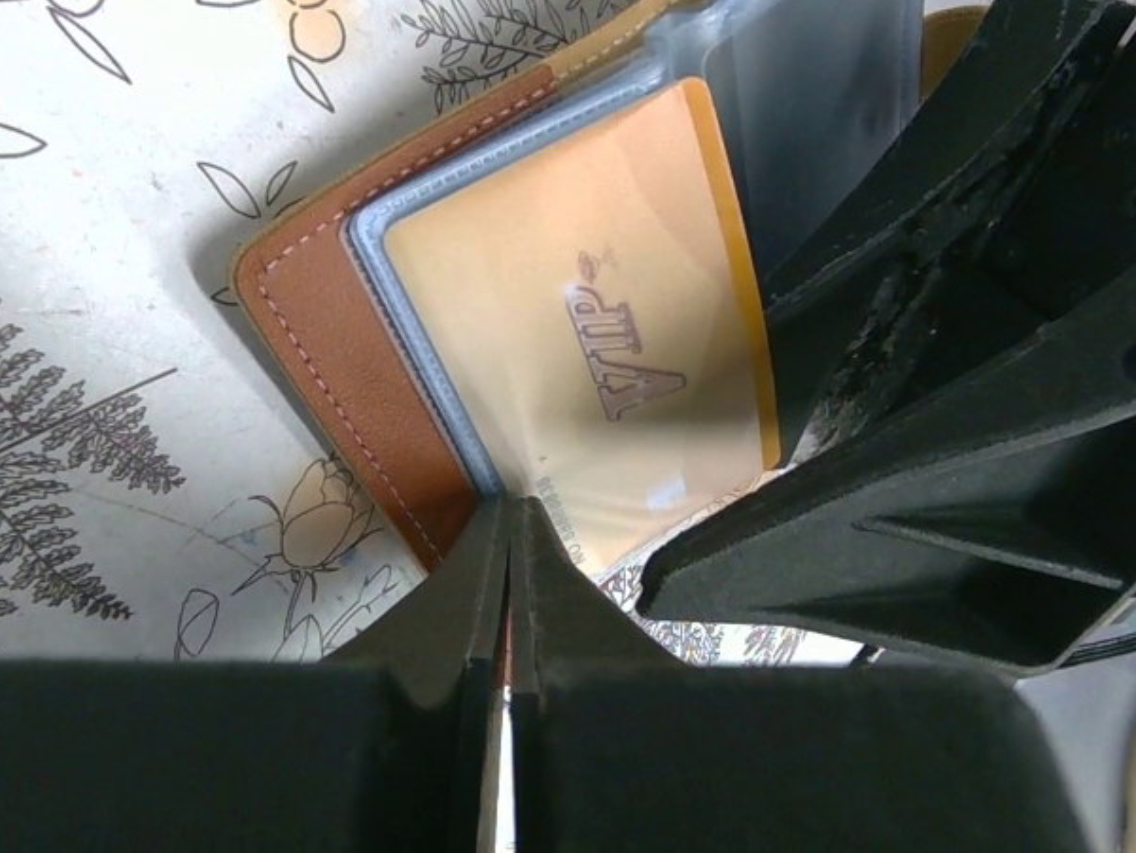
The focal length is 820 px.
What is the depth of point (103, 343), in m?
0.10
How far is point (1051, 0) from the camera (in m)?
0.14
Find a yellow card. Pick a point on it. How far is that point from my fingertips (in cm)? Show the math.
Where the fingertips would meet: at (512, 510), depth ≈ 14.9 cm
Yellow card: at (571, 265), depth ≈ 12.8 cm
Ahead = object depth - fingertip depth = 12.8 - 14.9 = -2.1 cm
Right of the fingertips ≈ 1.0 cm
Down from the fingertips ≈ -4.1 cm
Total distance = √(ahead² + right² + down²) = √((-2.1)² + 1.0² + (-4.1)²) = 4.7 cm
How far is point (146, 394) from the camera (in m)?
0.11
